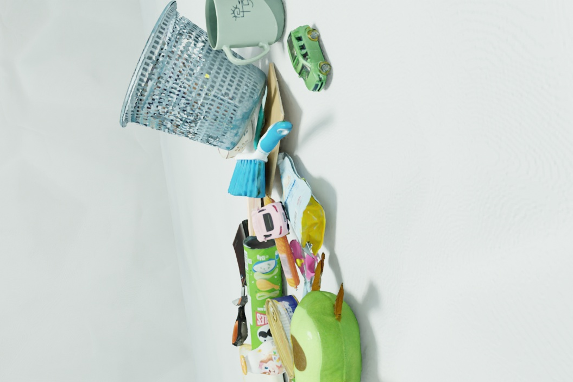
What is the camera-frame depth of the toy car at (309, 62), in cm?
64.4
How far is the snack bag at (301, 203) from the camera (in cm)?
75.5
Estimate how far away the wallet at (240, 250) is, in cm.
116.7
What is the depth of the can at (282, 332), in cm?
86.5
